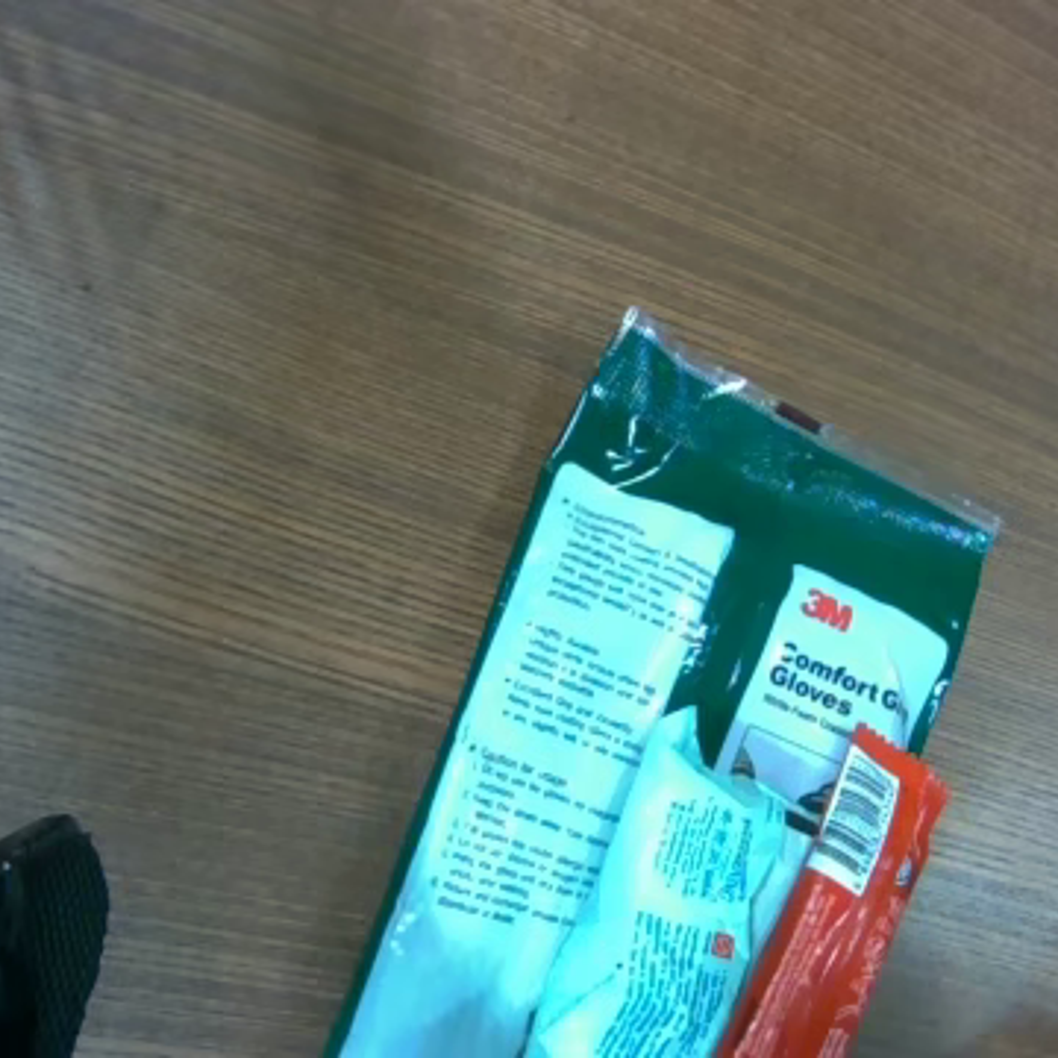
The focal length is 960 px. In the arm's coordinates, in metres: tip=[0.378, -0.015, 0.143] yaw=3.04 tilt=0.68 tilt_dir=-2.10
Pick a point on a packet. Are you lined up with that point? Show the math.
Packet: pixel (806, 1000)
Spot straight below the gripper: (401, 755)
Error right in the picture ≈ 0.092 m
Error up in the picture ≈ -0.056 m
Picture right, in the arm's axes = (cos(yaw), sin(yaw)) = (cos(3.04), sin(3.04)) = (-0.995, 0.101)
Picture up, in the arm's axes = (-sin(yaw), cos(yaw)) = (-0.101, -0.995)
Move = error right · picture right + error up · picture up = 0.092 · (-0.995, 0.101) + (-0.056) · (-0.101, -0.995) = (-0.086, 0.065) m
Target = tip + move = (0.378, -0.015) + (-0.086, 0.065) = (0.292, 0.050) m
Distance to move = √((-0.086)² + 0.065²) = 0.108 m
Lined up (within 0.02 m)? 0.108 ≥ 0.02, so no
